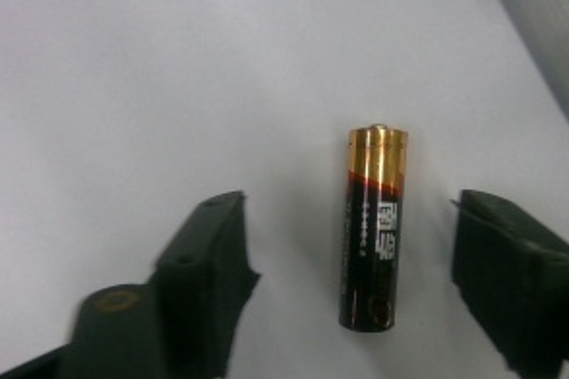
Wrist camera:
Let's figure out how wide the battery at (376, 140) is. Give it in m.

0.013 m.

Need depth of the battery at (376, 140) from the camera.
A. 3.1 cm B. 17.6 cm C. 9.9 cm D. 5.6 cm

C

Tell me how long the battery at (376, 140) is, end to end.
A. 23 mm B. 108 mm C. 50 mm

C

